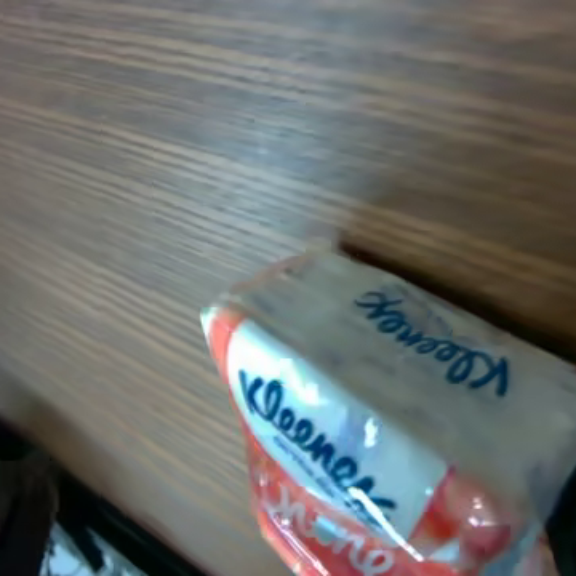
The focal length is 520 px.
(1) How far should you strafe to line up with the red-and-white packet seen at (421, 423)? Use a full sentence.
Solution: Laterally, the red-and-white packet seen at (421, 423) lies away from the gripper tips by 16 millimeters to the right.
